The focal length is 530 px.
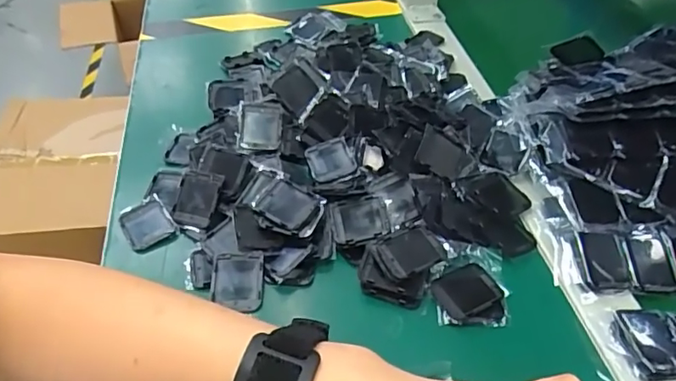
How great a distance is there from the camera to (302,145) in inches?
16.51

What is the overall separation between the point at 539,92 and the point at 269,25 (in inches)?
12.59

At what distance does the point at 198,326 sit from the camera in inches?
10.24

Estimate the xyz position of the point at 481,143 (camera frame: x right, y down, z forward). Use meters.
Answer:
(0.119, -0.039, 0.437)

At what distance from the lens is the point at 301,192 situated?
38.1 centimetres

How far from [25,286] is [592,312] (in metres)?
0.33

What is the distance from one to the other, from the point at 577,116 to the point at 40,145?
1.12 meters

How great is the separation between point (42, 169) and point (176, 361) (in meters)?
1.00

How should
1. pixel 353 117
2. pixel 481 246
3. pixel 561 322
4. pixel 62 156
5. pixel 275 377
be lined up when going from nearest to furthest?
pixel 275 377 → pixel 561 322 → pixel 481 246 → pixel 353 117 → pixel 62 156

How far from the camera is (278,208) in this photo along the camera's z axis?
37.9 cm

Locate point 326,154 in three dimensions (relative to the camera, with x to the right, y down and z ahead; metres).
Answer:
(-0.009, -0.028, 0.414)

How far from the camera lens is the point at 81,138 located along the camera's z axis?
1.17 m

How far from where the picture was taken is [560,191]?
38.6cm

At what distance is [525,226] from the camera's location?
0.38m

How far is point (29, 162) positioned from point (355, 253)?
3.235 feet

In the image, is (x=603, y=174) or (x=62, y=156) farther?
(x=62, y=156)

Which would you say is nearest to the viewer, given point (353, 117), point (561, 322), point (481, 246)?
point (561, 322)

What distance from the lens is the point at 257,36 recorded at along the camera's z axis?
1.914ft

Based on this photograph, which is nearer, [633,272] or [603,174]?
[633,272]

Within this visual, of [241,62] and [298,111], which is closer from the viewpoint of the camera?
[298,111]

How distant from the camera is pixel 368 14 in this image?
0.63 metres

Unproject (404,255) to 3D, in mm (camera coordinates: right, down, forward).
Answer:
(44, 43, 350)

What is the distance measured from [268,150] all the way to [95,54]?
187.7cm
